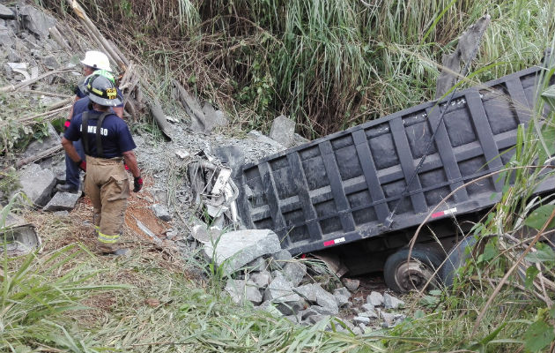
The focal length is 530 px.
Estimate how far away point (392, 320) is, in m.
4.113
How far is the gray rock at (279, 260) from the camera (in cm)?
498.0
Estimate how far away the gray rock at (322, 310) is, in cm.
436.7
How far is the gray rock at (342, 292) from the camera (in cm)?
516.8
